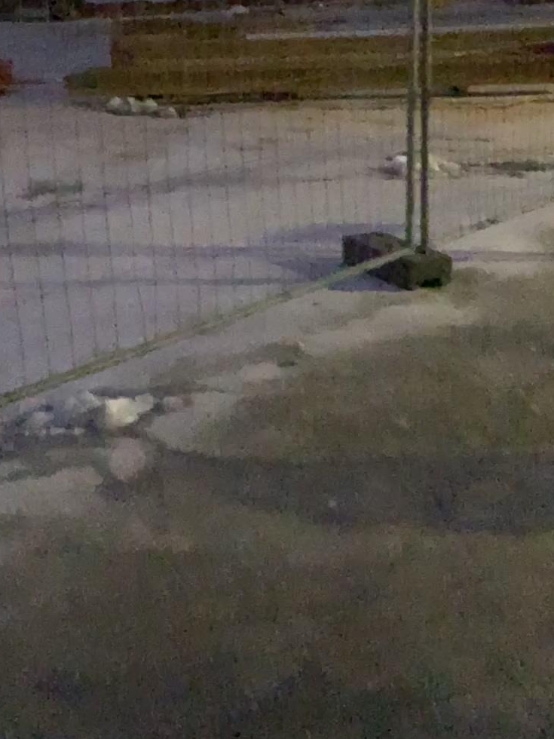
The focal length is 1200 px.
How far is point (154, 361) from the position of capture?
4492 millimetres

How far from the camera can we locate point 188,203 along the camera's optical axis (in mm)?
4373

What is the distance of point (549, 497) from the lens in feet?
11.3

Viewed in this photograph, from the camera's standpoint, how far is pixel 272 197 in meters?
4.65

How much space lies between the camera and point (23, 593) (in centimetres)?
300

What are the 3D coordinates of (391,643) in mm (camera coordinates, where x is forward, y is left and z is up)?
(2755, -256, -611)

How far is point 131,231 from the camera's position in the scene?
13.8 ft

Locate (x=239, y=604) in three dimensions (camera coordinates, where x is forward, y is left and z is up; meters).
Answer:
(2.93, 0.09, -0.56)

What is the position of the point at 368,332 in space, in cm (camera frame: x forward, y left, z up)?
(477, -36, 15)

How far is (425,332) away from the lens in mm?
4766

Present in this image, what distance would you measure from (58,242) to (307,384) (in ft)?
3.35

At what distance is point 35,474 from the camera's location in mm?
3657

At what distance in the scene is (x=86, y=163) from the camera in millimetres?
3980
